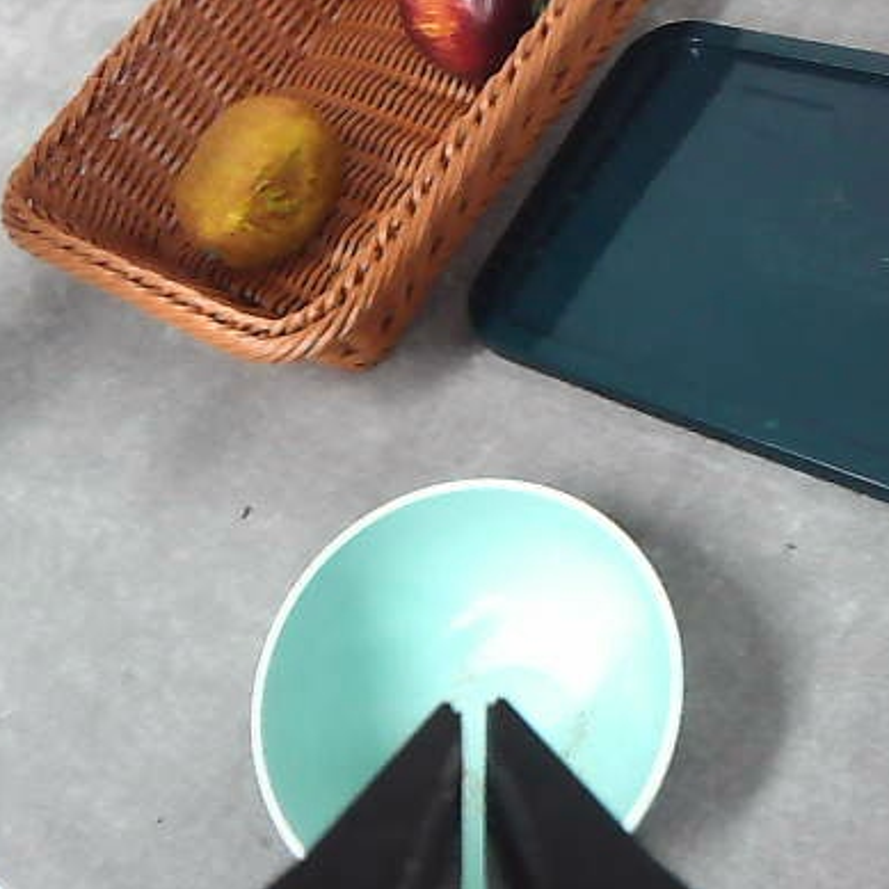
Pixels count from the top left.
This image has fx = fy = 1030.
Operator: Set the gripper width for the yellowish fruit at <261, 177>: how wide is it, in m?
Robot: ~0.056 meters
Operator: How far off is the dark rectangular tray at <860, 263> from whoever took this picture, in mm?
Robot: ~348 millimeters
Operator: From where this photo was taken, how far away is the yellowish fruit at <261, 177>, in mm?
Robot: ~389 millimeters
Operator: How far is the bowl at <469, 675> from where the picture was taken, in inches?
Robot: ~13.0 inches
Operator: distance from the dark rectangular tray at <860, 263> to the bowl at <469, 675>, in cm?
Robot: ~19.0 centimeters
